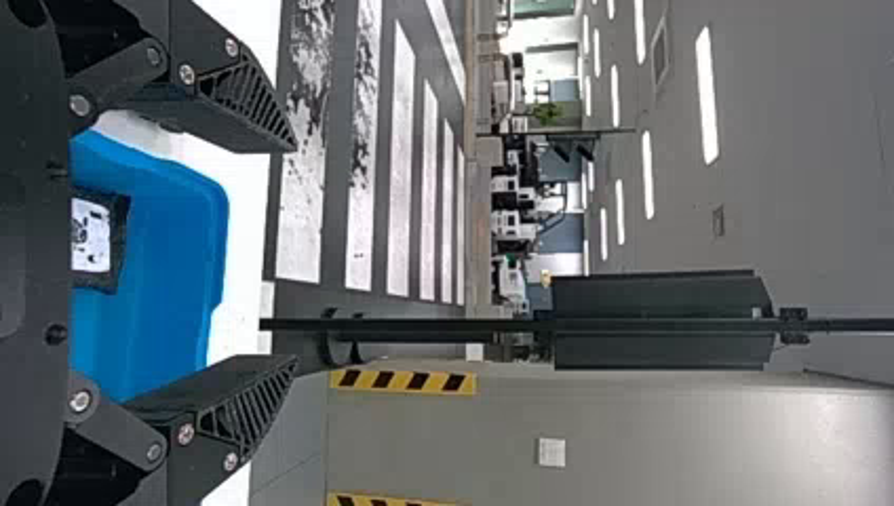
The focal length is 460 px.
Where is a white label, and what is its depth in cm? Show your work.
Pixel: (91, 216)
Endpoints: (91, 203), (91, 270)
Span in pixels = 270 - 203 = 67 px
True span ≈ 5.4 cm
Depth = focal length * true span / span in pixels = 460 * 5.4 / 67 = 37.1 cm
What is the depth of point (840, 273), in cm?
239.8
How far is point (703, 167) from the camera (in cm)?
441.1
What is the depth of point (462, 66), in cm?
677.7
